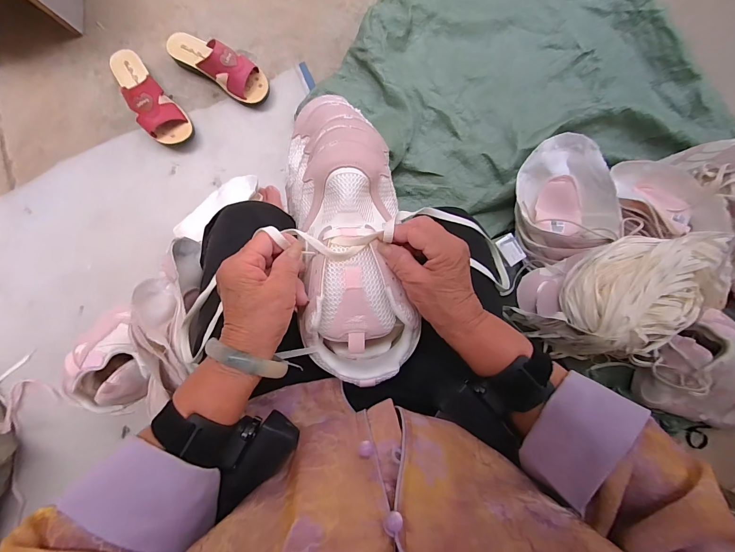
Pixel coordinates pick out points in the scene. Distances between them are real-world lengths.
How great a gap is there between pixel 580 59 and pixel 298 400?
3.169 feet

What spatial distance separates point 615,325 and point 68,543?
683mm

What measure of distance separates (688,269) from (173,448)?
2.401 ft

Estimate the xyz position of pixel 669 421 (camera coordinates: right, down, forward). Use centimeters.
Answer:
(69.5, 33.5, 78.2)

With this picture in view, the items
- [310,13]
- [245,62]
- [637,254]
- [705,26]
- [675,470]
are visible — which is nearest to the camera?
[675,470]

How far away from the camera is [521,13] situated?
0.791 metres

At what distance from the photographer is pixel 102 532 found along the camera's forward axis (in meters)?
0.206

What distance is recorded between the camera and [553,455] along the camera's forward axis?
9.88 inches

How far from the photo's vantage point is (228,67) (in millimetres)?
693

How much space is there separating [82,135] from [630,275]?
3.635 ft

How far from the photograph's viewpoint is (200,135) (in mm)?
750

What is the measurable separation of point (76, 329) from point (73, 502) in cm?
67.6

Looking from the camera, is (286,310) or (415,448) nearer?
(415,448)

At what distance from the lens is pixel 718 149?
660 millimetres

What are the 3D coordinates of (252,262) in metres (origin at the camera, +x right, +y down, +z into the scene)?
(-0.092, -0.011, 0.272)

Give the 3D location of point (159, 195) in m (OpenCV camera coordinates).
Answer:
(-0.448, -0.173, 0.735)

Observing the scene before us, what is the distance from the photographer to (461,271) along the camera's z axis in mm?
288

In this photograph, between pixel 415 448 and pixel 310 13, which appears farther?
pixel 310 13

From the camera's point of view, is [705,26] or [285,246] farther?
[705,26]

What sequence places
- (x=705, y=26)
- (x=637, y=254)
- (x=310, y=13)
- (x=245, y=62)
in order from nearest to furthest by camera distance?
1. (x=637, y=254)
2. (x=245, y=62)
3. (x=310, y=13)
4. (x=705, y=26)

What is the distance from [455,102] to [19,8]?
92.0cm

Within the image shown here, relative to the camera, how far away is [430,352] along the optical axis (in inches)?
14.44

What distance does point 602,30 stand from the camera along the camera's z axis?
800 millimetres
